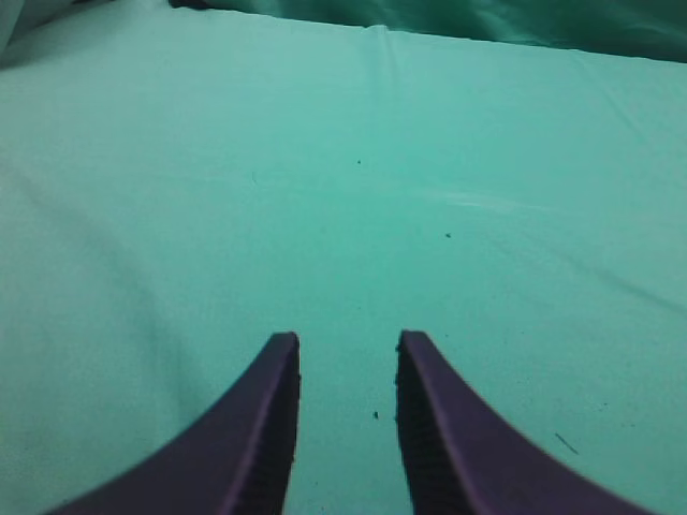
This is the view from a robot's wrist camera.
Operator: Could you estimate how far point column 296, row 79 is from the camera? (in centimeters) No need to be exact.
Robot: 51 centimeters from the camera.
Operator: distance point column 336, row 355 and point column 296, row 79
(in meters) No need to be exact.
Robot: It's about 0.32 meters.
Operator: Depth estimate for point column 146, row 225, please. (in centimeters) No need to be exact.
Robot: The camera is 34 centimeters from point column 146, row 225.
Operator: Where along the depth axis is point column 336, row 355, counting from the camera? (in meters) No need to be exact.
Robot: It's about 0.28 meters away.
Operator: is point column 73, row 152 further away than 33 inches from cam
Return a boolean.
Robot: False
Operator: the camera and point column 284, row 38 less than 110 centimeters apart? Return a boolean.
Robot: True
